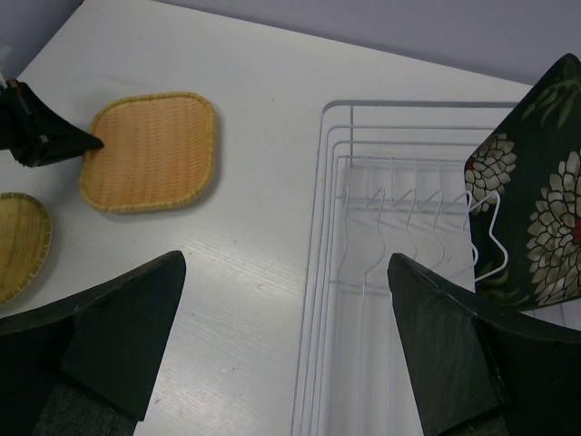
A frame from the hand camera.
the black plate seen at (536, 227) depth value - 32 centimeters
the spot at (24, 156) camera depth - 46 centimeters
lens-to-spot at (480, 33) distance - 48 centimeters
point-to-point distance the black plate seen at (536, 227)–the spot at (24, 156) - 60 centimeters
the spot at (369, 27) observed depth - 54 centimeters
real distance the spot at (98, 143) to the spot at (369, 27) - 45 centimeters
